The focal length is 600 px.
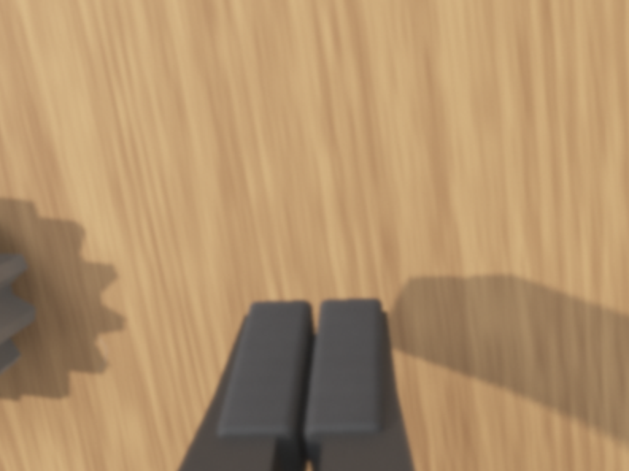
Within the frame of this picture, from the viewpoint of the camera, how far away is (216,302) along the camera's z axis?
10.1 centimetres

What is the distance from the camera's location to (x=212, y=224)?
0.321 ft

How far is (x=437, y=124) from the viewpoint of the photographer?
3.47 inches

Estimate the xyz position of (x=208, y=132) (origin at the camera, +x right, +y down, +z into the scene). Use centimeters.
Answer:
(-1.6, -1.6, 9.4)

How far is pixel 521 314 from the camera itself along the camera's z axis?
0.309ft

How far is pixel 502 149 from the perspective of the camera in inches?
3.45

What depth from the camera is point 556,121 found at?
8.5cm

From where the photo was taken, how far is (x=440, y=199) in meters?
0.09

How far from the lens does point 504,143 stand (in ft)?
0.29

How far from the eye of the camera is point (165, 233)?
3.91 inches
